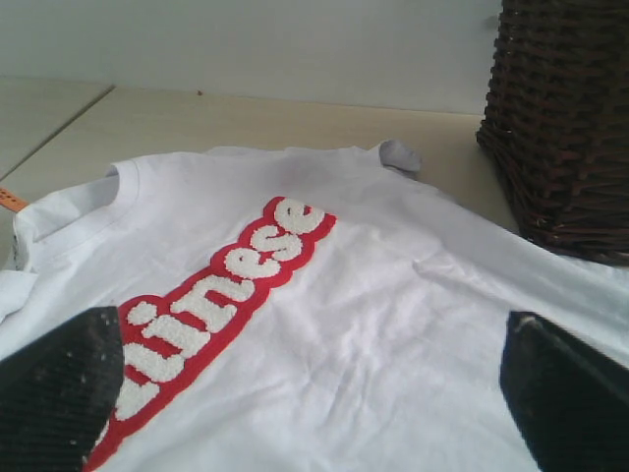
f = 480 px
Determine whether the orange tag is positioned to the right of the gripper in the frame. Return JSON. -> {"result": false}
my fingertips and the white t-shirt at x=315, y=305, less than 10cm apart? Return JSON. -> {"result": false}
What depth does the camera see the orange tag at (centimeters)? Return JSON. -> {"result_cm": 45.5}
